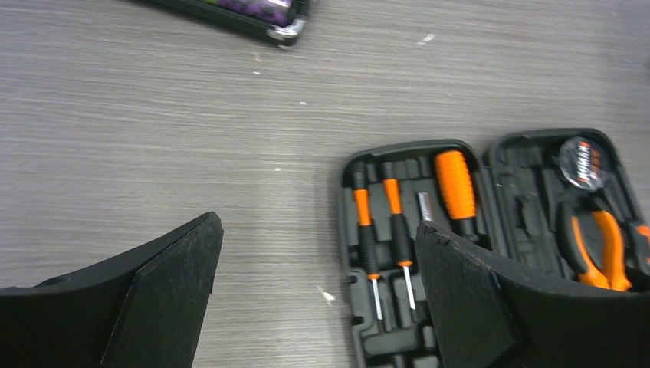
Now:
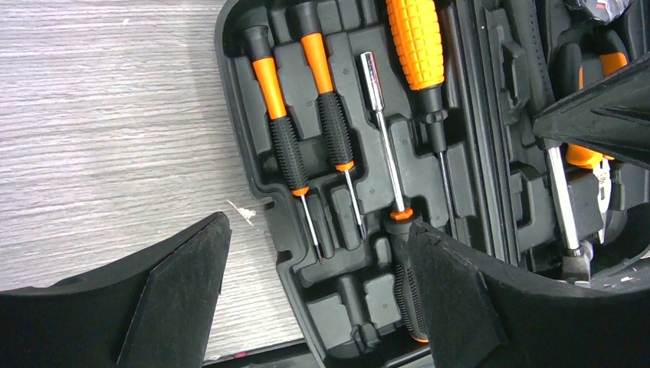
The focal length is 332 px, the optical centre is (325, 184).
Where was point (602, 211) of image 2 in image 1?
hidden
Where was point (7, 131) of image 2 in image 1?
hidden
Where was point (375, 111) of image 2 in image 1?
hidden
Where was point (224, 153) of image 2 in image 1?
[321, 252]
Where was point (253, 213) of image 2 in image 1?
[333, 298]
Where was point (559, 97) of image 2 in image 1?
[565, 235]
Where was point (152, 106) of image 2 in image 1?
[282, 217]
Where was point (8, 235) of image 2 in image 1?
hidden
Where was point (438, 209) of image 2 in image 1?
hidden
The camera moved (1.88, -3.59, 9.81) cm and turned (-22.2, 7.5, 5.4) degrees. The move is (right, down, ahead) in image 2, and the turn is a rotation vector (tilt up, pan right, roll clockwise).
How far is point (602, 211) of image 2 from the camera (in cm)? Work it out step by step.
Same point in image 1: hidden, so can't triangulate
Depth by eye ≈ 25.9 cm
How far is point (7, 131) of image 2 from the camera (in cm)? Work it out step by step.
Same point in image 1: hidden, so can't triangulate
Depth by eye ≈ 17.6 cm
